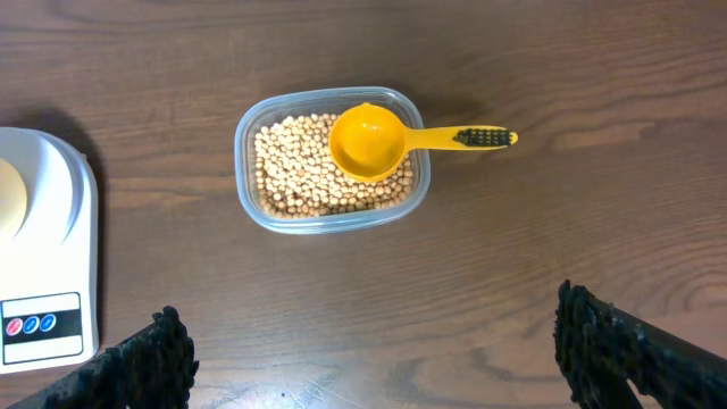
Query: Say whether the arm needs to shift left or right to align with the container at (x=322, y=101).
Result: left
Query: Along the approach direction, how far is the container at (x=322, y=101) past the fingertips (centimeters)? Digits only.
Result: 25.4
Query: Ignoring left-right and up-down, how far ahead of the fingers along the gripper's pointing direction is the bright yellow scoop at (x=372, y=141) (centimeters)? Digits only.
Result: 24.2
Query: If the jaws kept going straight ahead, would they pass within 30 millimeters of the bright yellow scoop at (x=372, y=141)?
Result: yes
